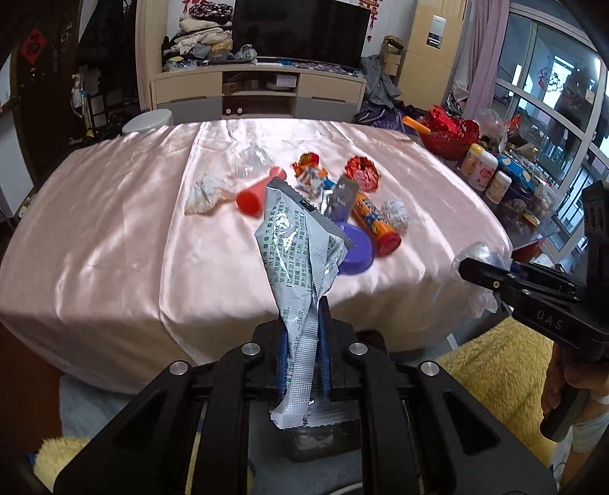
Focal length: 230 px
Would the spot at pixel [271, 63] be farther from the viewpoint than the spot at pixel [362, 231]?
Yes
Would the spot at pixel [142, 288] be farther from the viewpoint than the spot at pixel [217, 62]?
No
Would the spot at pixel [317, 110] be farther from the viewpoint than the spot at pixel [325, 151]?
Yes
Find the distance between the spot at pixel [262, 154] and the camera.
404 mm
